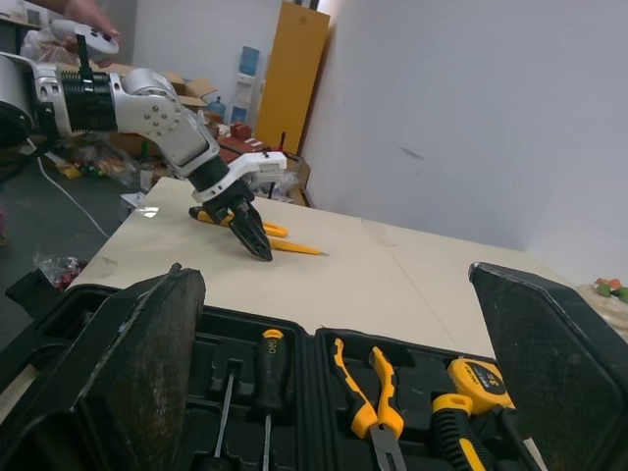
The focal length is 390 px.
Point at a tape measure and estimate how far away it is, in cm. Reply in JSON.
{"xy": [478, 380], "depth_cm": 31.5}
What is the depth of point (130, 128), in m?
0.373
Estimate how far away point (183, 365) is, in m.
0.082
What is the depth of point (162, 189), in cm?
61.7
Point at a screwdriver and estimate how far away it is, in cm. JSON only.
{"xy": [271, 348], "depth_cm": 28.8}
